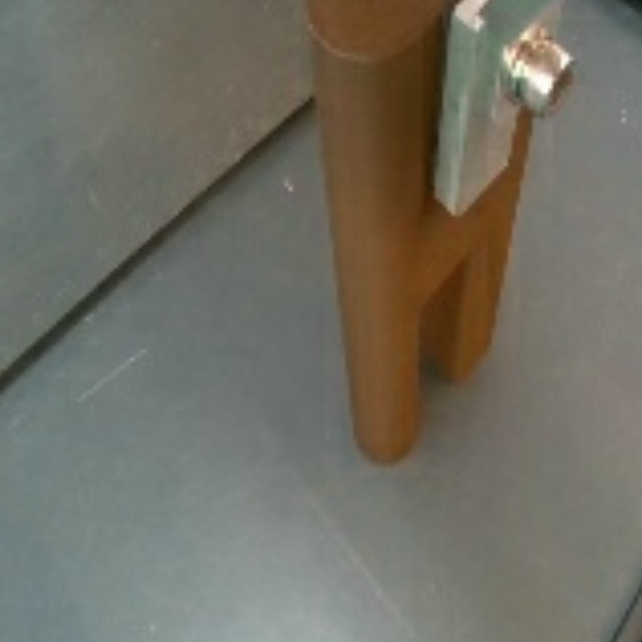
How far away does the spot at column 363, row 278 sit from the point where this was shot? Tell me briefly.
16.4 centimetres, roughly.
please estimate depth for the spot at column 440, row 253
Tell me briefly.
Looks like 17.3 centimetres.
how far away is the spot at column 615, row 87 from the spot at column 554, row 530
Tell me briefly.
My estimate is 16.9 centimetres.
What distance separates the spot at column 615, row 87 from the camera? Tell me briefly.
Around 29.2 centimetres.
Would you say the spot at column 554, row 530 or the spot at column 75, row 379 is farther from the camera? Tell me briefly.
The spot at column 75, row 379 is farther.
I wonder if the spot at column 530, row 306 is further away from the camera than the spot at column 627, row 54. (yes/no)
No
